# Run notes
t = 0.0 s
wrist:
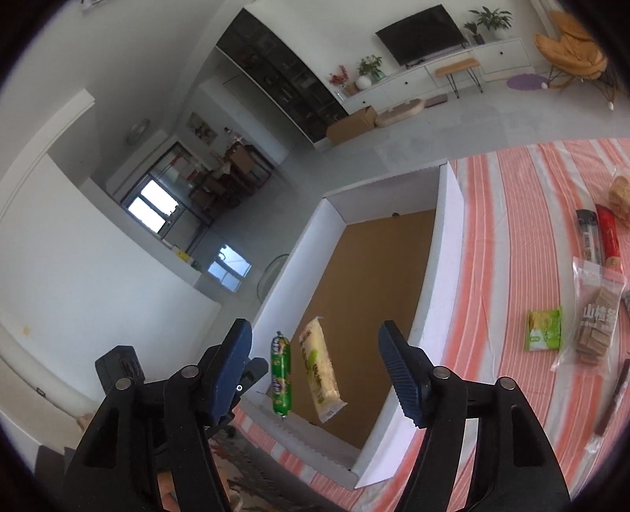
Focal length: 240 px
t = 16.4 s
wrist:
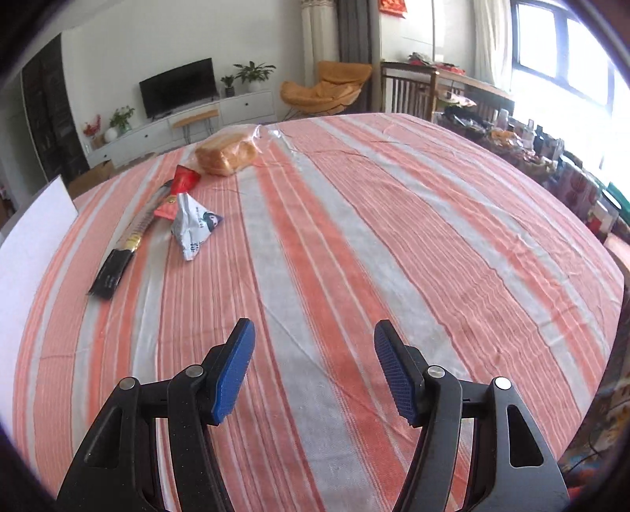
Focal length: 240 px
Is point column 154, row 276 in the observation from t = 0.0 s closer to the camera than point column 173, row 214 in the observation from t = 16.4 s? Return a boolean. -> false
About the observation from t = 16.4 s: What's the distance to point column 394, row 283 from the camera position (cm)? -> 17 centimeters
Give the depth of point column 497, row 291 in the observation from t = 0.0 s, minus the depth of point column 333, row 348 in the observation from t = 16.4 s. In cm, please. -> 11 centimeters
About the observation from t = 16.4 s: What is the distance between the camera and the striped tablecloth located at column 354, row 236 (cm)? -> 21 centimeters
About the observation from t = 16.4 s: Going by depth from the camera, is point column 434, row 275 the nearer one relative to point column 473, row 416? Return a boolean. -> false
